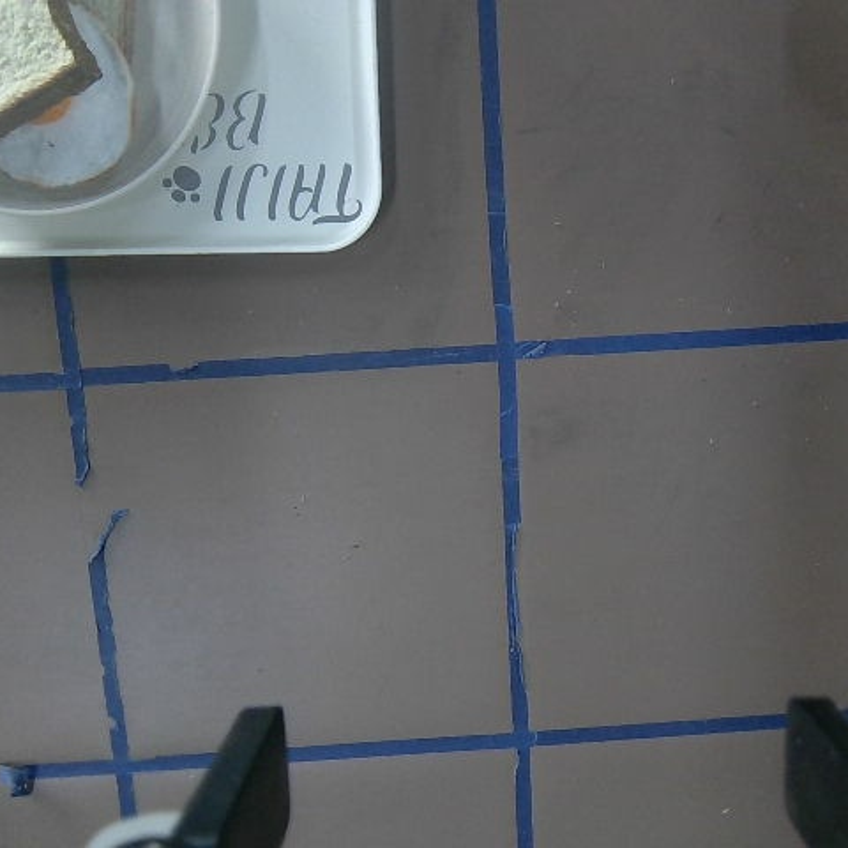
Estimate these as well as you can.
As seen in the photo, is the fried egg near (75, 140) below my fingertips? no
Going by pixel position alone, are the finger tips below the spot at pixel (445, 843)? no
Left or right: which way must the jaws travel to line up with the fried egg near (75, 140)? left
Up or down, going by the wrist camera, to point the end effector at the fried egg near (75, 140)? up
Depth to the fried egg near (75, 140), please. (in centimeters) 43.7
